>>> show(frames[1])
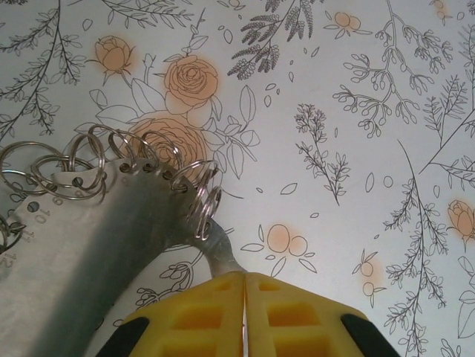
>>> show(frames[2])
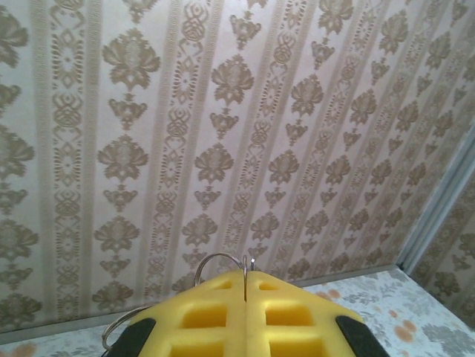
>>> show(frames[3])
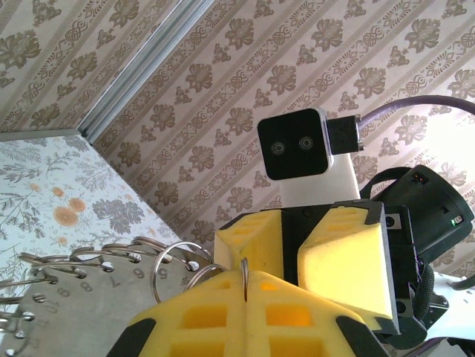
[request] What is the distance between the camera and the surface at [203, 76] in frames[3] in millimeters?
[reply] 688
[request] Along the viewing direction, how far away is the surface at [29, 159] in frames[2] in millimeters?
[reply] 367
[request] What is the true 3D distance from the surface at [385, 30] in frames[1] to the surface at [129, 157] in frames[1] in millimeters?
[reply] 173
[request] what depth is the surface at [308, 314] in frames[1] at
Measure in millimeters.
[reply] 70
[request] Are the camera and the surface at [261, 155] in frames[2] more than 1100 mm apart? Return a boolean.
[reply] False
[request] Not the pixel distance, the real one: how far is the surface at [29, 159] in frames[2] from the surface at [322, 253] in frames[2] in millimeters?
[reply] 641
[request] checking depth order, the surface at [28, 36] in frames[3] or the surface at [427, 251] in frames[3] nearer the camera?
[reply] surface at [427, 251] in frames[3]
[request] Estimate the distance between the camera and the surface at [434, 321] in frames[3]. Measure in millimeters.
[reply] 262
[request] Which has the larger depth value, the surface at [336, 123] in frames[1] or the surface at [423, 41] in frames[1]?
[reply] surface at [423, 41] in frames[1]
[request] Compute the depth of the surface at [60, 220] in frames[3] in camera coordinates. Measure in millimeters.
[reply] 472
